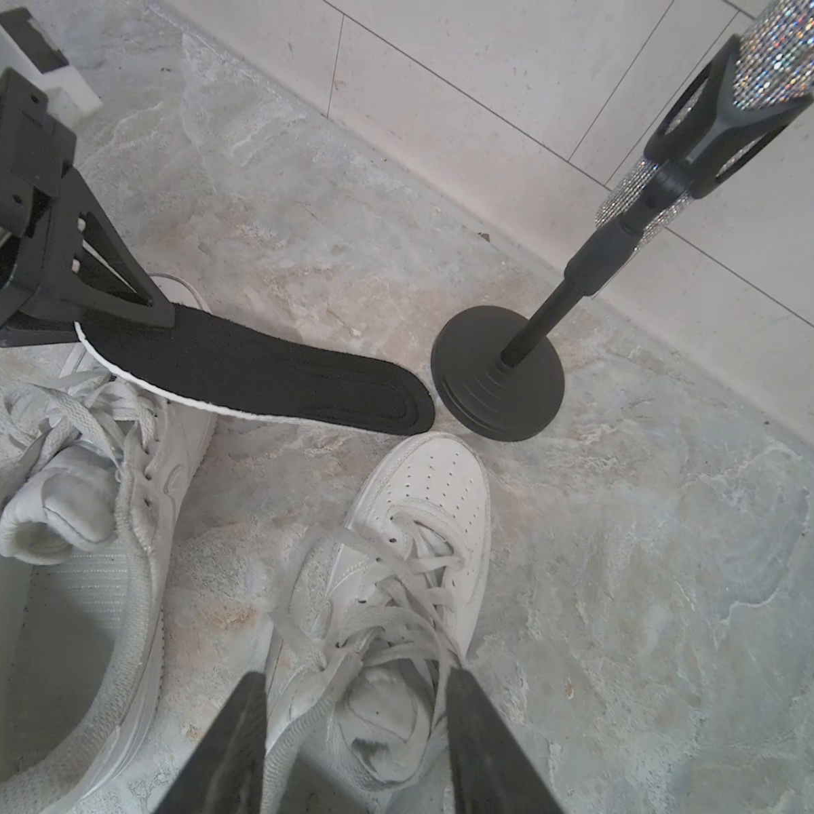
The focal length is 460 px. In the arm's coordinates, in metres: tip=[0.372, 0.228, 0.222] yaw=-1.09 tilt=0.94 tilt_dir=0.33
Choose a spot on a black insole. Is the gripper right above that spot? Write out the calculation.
Black insole: at (260, 374)
Where the gripper would land: (290, 682)
Error right in the image ≈ -0.033 m
Error up in the image ≈ 0.147 m
Image right, in the arm's axes = (cos(yaw), sin(yaw)) = (cos(-1.09), sin(-1.09)) = (0.462, -0.887)
Image up, in the arm's axes = (-sin(yaw), cos(yaw)) = (0.887, 0.462)
Move = error right · image right + error up · image up = -0.033 · (0.462, -0.887) + 0.147 · (0.887, 0.462) = (0.115, 0.097) m
Goal = tip + move = (0.372, 0.228) + (0.115, 0.097) = (0.487, 0.325) m
Length of the move = √(0.115² + 0.097²) = 0.150 m
Lined up (within 0.02 m)? 0.150 ≥ 0.02, so no
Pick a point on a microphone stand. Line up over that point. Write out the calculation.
Microphone stand: at (500, 386)
Where the gripper would land: (290, 682)
Error right in the image ≈ 0.156 m
Error up in the image ≈ 0.201 m
Image right, in the arm's axes = (cos(yaw), sin(yaw)) = (cos(-1.09), sin(-1.09)) = (0.462, -0.887)
Image up, in the arm's axes = (-sin(yaw), cos(yaw)) = (0.887, 0.462)
Move = error right · image right + error up · image up = 0.156 · (0.462, -0.887) + 0.201 · (0.887, 0.462) = (0.250, -0.046) m
Goal = tip + move = (0.372, 0.228) + (0.250, -0.046) = (0.622, 0.182) m
Length of the move = √(0.250² + (-0.046)²) = 0.254 m
Lined up already (within 0.02 m)? 0.254 ≥ 0.02, so no
